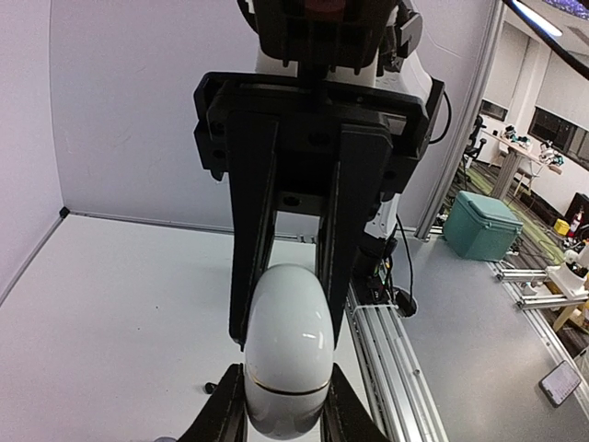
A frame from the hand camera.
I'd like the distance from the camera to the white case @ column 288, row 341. 72 millimeters.
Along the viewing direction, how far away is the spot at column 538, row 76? 4130 millimeters.
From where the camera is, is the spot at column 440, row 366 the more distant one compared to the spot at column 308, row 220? Nope.
